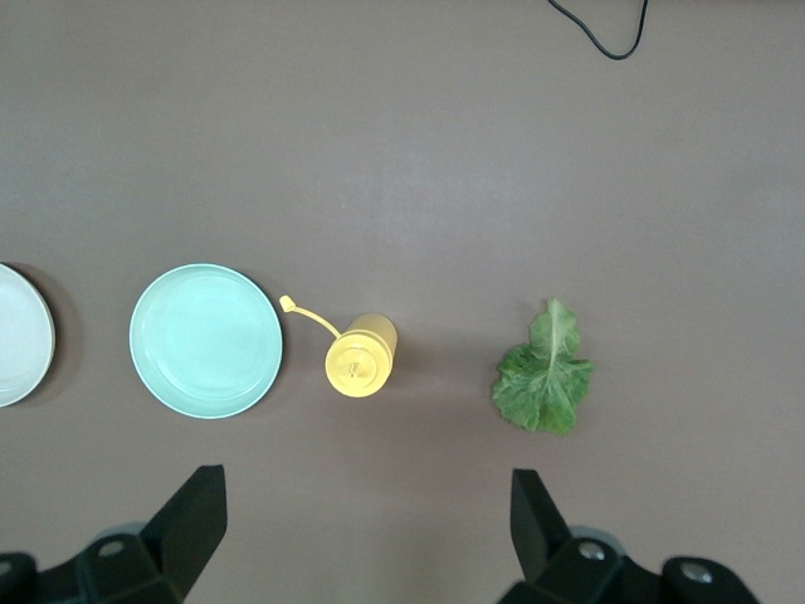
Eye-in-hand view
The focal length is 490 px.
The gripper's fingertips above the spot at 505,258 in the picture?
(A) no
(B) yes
(A)
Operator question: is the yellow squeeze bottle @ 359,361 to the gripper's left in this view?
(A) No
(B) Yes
(B)
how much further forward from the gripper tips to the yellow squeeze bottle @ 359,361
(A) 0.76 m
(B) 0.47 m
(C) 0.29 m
(C)
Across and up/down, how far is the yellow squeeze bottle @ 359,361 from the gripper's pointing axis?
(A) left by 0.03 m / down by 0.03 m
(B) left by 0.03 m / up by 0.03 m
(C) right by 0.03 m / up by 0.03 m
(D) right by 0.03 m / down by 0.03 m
(A)
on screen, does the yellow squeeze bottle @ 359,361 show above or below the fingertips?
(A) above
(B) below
(A)
